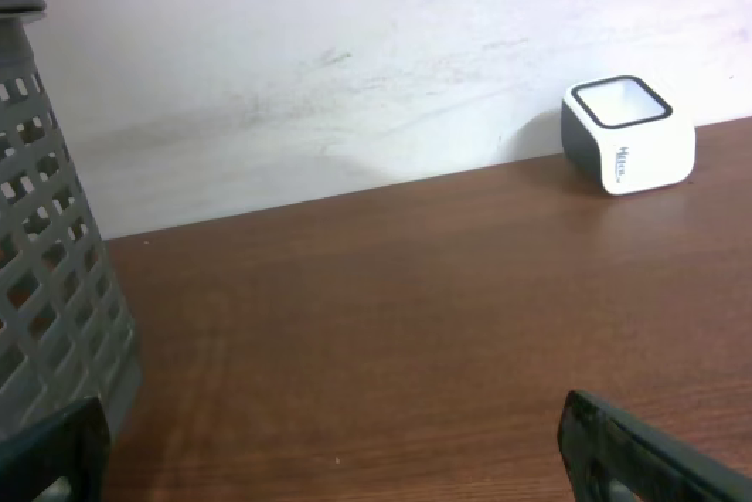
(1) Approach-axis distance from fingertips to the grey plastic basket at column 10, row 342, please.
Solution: 11.9 cm.
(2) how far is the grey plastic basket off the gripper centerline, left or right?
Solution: Left by 16.8 cm.
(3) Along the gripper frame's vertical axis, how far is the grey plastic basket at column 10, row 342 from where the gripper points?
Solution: Down by 7.0 cm.
